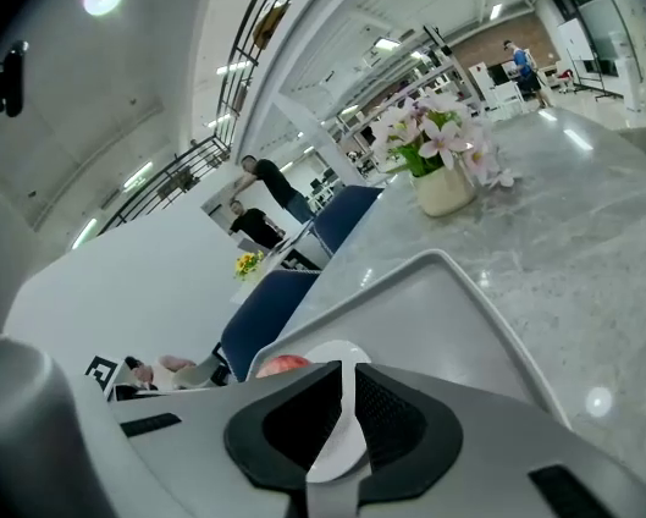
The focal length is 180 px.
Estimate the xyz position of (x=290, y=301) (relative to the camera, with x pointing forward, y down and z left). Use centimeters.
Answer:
(52.5, 12.0, 9.7)

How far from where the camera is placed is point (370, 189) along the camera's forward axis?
28.33 inches

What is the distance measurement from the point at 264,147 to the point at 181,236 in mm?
2985

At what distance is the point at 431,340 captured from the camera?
142 millimetres

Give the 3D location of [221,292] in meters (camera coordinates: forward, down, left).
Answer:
(2.304, 0.421, 1.346)

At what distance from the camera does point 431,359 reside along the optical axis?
0.424 ft

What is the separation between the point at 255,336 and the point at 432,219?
1.628 ft

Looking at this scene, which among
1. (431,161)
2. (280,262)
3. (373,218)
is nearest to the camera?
(431,161)

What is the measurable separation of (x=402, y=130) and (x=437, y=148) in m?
0.071

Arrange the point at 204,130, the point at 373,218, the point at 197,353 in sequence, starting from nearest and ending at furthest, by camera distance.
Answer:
1. the point at 373,218
2. the point at 197,353
3. the point at 204,130

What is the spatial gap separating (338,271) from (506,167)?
405 millimetres

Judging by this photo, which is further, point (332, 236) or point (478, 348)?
point (332, 236)

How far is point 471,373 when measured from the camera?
9.6 cm

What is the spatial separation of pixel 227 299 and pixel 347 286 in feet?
7.909

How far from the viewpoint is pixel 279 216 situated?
469.3 cm

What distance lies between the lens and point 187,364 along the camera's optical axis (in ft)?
3.876

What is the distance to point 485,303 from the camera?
0.114m

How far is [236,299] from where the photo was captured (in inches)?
47.88

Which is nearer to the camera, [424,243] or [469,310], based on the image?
[469,310]

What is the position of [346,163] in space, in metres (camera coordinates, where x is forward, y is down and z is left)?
(2.645, -1.458, -0.322)

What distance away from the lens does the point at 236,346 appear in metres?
0.437

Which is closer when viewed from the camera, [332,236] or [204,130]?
[332,236]

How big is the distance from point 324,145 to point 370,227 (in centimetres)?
266.4
